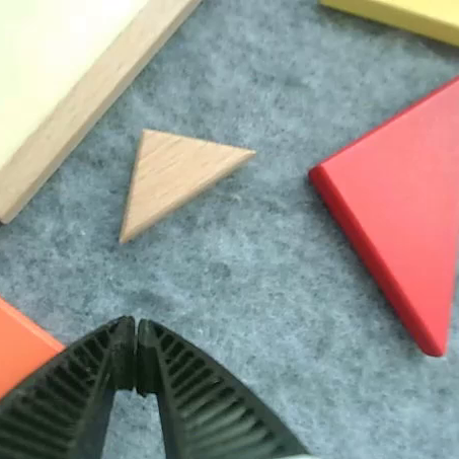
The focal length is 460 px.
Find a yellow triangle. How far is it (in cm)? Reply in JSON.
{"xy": [176, 166], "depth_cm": 13.2}
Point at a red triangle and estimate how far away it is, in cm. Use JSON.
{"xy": [390, 187], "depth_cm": 14.0}
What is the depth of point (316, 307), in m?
0.141
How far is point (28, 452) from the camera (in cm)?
7.9
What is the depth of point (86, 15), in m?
0.140
